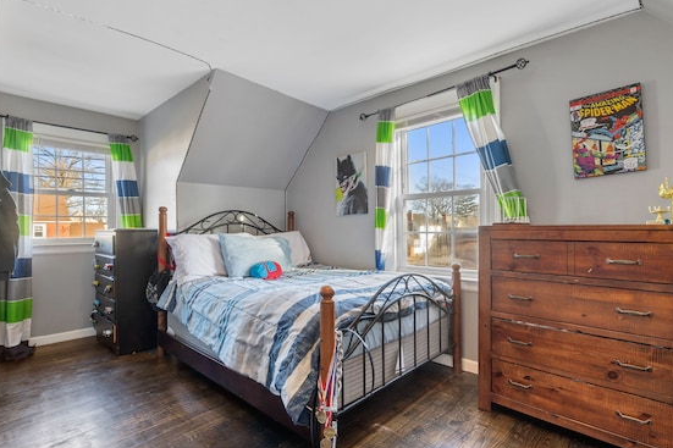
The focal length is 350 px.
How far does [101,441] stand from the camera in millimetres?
1766

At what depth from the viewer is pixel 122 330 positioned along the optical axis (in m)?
2.97

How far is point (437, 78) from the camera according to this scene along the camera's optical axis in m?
2.78

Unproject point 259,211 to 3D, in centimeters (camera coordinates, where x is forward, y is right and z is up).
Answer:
(387, -84, 13)

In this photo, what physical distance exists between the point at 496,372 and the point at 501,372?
0.09 feet

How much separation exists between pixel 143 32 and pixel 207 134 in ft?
3.16

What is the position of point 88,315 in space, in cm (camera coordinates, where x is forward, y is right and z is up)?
(359, -250, -93)

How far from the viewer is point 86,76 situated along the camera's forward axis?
9.51 feet

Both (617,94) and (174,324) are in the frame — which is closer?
(617,94)

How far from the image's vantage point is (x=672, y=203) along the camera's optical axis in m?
1.72

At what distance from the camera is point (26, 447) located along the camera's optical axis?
173cm

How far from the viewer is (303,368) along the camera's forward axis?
154 centimetres

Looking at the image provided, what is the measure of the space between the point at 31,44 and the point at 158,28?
0.98 meters

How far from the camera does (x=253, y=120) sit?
10.7 ft

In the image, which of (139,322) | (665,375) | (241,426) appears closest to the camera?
(665,375)

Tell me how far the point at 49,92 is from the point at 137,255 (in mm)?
1674

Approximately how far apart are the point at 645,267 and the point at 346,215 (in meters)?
2.29

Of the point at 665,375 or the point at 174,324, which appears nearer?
the point at 665,375

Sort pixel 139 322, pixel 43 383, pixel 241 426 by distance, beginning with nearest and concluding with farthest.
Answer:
pixel 241 426, pixel 43 383, pixel 139 322

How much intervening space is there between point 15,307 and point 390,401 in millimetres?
3209

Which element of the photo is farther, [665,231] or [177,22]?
[177,22]

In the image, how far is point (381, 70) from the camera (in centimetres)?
274

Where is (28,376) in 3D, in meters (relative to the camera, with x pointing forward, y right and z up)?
(2.58, -2.24, -1.11)
